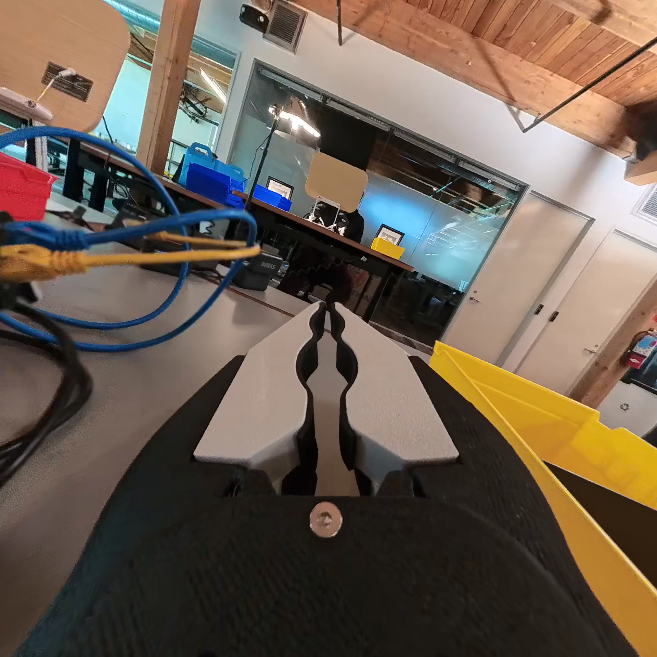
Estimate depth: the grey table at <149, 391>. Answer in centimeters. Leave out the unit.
21.6
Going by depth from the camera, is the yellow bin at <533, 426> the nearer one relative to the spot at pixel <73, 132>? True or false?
false
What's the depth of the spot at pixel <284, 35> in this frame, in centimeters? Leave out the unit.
319.1
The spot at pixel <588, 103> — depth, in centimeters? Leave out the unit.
310.8
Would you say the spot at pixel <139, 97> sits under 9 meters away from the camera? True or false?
true
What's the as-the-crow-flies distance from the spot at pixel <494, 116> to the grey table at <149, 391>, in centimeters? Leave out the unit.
454.6
